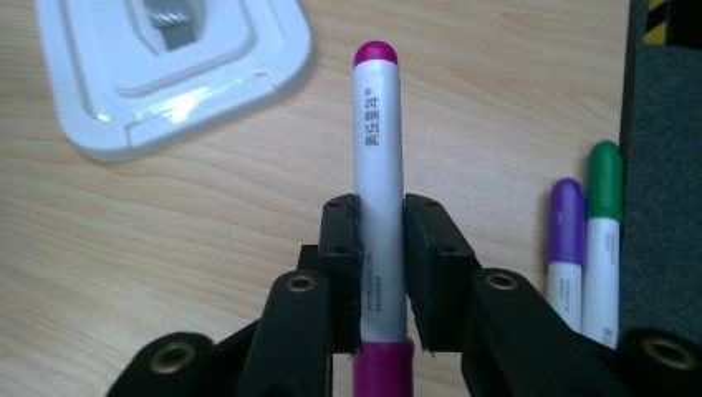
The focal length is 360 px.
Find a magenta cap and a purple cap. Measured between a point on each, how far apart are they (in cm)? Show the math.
Magenta cap: pixel (383, 361), depth ≈ 9.0 cm
Purple cap: pixel (567, 224), depth ≈ 17.8 cm
Difference in the image plane ≈ 10.3 cm
Depth difference = 17.8 - 9.0 = 8.8 cm
Straight-line distance = √(difference in the image plane² + depth difference²) = √(10.3² + 8.8²) = 13.5 cm
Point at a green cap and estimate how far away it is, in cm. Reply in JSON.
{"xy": [605, 167], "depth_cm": 18.7}
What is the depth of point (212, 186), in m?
0.212
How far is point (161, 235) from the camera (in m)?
0.204
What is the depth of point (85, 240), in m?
0.205
